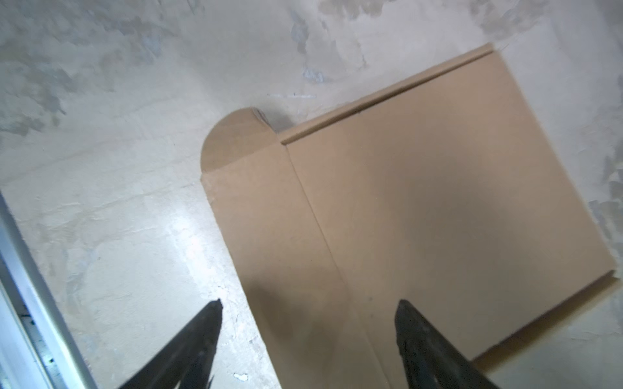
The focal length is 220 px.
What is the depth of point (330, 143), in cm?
12.8
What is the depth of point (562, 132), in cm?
19.6
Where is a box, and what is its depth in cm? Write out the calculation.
Pixel: (438, 202)
Edges: (242, 285), (560, 163)
Apparent size = √((560 - 242)² + (285 - 163)²) = 341 px
True size ≈ 20.2 cm
Depth = focal length · true size / apparent size = 220 · 20.2 / 341 = 13.0 cm
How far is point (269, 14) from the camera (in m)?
0.191
